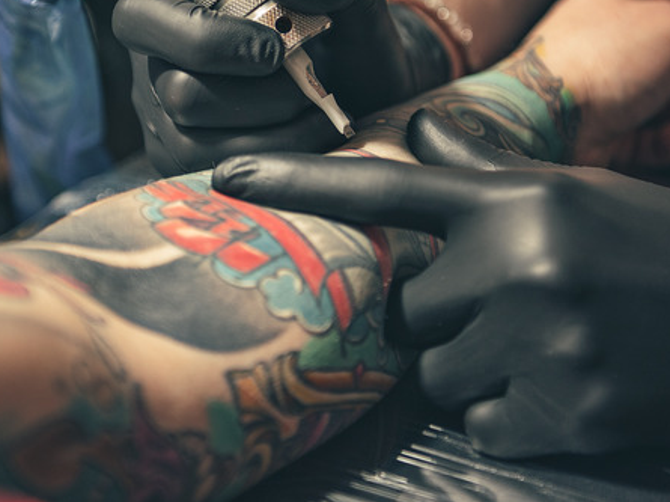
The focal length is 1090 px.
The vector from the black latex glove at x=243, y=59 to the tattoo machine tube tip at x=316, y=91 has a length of 0.03 metres.
